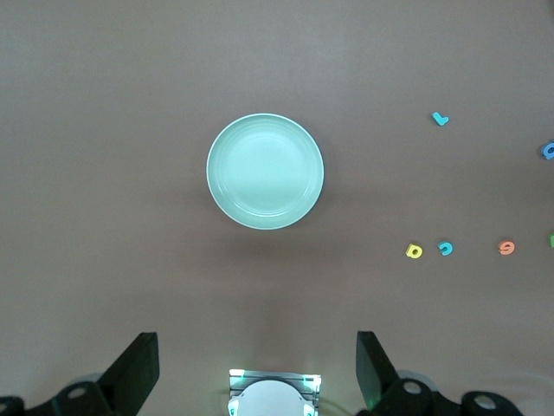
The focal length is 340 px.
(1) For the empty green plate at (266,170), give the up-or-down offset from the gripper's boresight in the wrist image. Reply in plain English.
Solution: Shift 0.097 m up to line up.
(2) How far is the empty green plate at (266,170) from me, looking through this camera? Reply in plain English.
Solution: The camera is 0.585 m from the empty green plate at (266,170).
